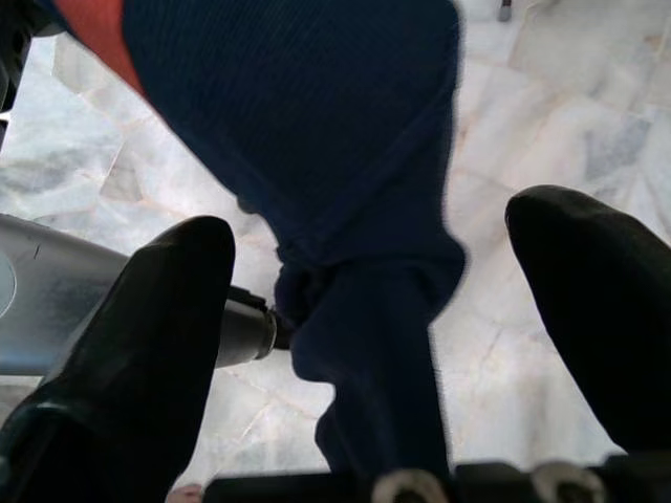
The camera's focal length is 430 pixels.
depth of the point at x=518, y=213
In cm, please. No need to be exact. Roughly 10 cm from the viewpoint.
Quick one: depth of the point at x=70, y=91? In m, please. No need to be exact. The depth is 0.94 m.
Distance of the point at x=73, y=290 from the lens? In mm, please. The camera is 246 mm from the point at x=73, y=290.
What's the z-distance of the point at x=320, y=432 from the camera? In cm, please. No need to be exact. It's 12 cm away.
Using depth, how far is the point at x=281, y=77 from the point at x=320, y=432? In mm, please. Roughly 94 mm in a straight line.
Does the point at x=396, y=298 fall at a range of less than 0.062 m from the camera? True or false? False
